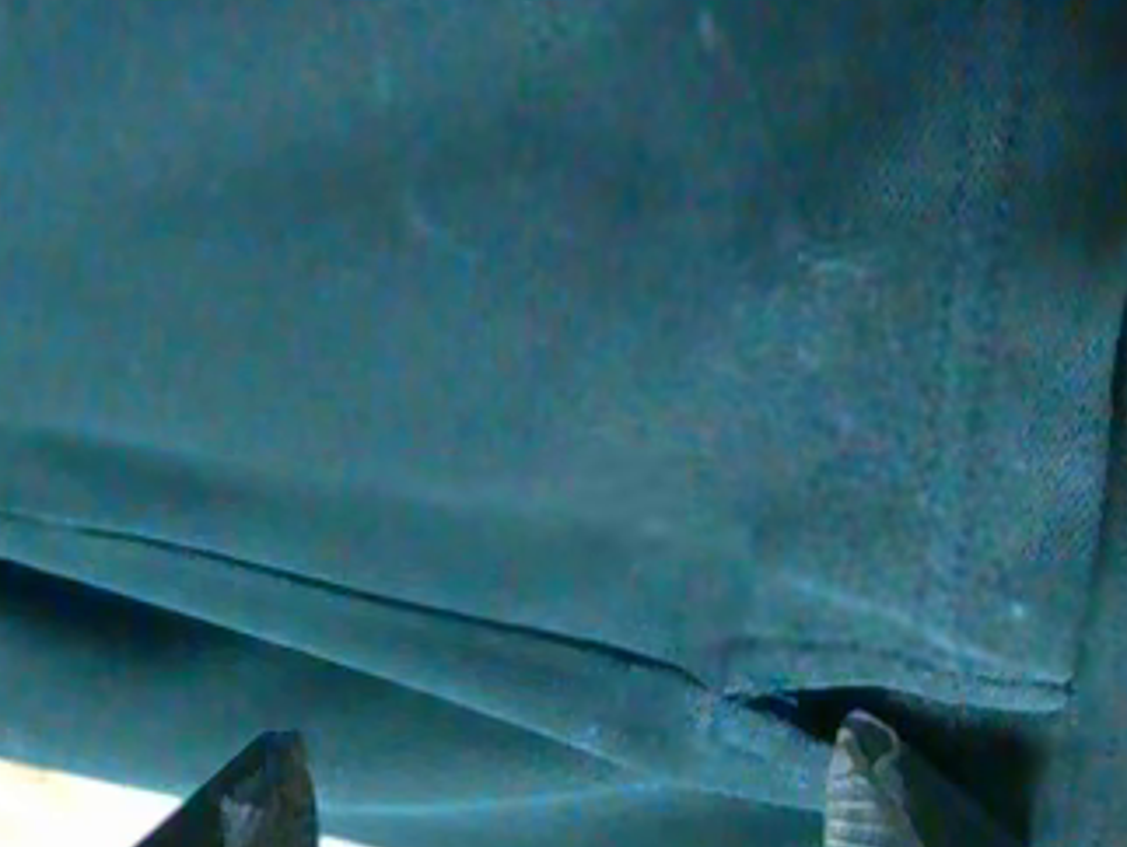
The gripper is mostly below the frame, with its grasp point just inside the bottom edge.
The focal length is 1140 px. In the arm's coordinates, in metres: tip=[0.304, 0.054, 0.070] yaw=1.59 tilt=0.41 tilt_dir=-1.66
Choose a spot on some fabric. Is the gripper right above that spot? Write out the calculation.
Fabric: pixel (477, 334)
Going straight down, the gripper lands at: (766, 485)
Error right in the picture ≈ -0.045 m
Error up in the picture ≈ 0.014 m
Picture right, in the arm's axes = (cos(yaw), sin(yaw)) = (cos(1.59), sin(1.59)) = (-0.019, 1.000)
Picture up, in the arm's axes = (-sin(yaw), cos(yaw)) = (-1.000, -0.019)
Move = error right × picture right + error up × picture up = -0.045 × (-0.019, 1.000) + 0.014 × (-1.000, -0.019) = (-0.013, -0.045) m
Target = tip + move = (0.304, 0.054) + (-0.013, -0.045) = (0.291, 0.009) m
Length of the move = √((-0.013)² + (-0.045)²) = 0.047 m
Lined up (within 0.02 m)? 0.047 ≥ 0.02, so no
